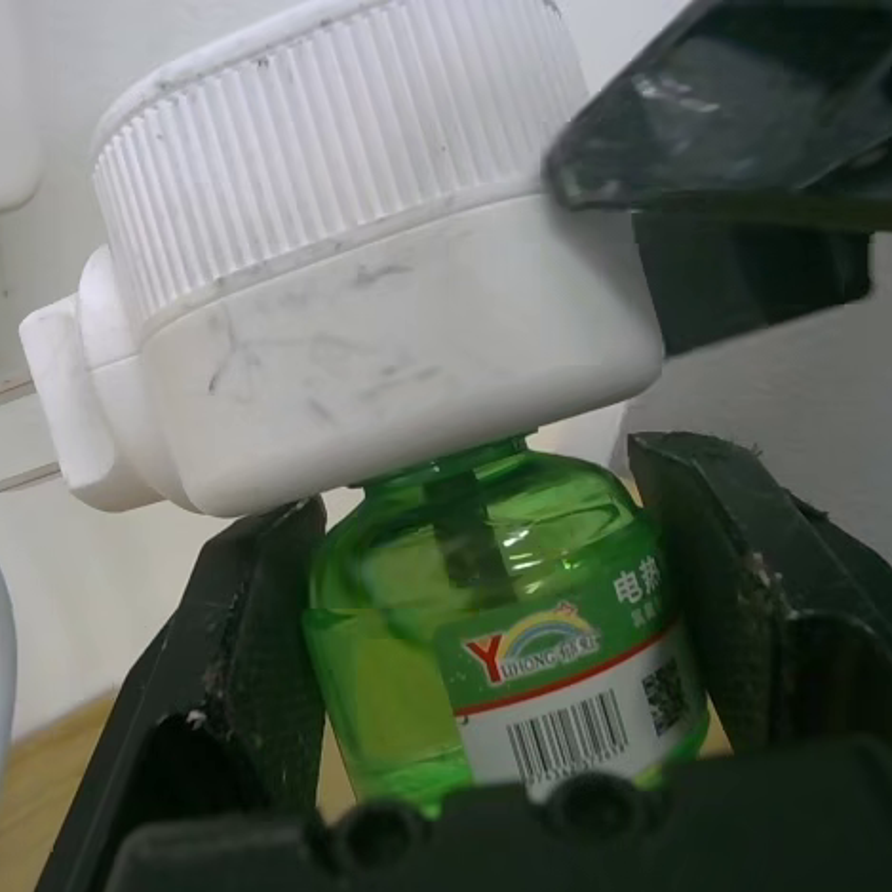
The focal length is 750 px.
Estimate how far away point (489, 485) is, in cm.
7.7
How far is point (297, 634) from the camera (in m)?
0.082
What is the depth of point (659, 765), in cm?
7.0
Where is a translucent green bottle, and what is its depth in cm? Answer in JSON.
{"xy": [497, 641], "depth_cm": 7.3}
